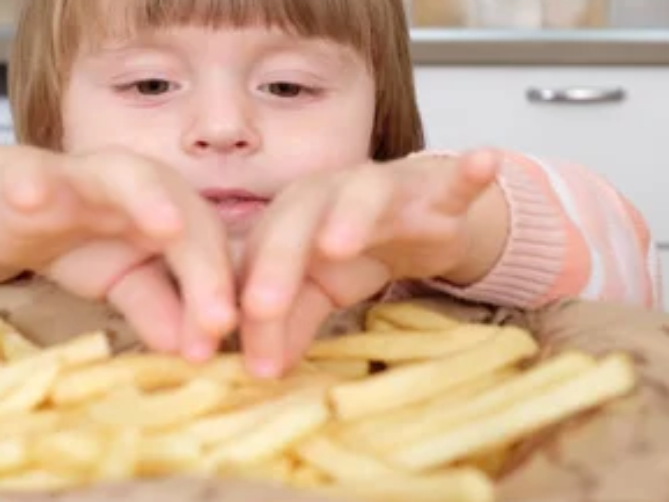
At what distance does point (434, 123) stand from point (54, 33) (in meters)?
1.50

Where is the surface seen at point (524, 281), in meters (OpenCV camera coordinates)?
(0.11, 0.02, 0.94)

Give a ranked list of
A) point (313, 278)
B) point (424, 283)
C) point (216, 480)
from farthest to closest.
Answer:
point (424, 283) > point (313, 278) > point (216, 480)

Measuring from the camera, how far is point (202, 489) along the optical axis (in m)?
0.46

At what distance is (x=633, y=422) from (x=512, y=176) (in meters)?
0.48

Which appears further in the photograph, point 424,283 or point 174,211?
point 424,283

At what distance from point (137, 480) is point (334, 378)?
20cm

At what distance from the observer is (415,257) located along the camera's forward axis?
726 millimetres

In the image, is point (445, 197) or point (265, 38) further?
point (265, 38)

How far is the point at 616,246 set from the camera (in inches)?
43.4

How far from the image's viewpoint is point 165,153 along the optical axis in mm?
1002

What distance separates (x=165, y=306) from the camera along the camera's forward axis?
2.19 ft

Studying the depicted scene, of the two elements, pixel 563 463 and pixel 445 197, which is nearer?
pixel 563 463

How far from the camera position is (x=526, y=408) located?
1.81 ft

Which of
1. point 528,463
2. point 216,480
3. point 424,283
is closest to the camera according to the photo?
point 216,480

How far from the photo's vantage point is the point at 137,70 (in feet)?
3.35

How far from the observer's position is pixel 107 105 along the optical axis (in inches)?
41.0

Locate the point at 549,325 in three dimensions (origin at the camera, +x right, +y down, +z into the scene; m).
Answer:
(0.11, 0.04, 0.77)

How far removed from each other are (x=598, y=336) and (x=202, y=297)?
0.20 metres

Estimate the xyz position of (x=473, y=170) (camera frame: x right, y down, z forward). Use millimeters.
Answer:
(54, -32, 610)

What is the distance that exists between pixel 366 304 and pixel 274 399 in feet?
0.91

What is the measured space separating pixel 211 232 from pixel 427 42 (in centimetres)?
196

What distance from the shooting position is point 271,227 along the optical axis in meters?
0.61
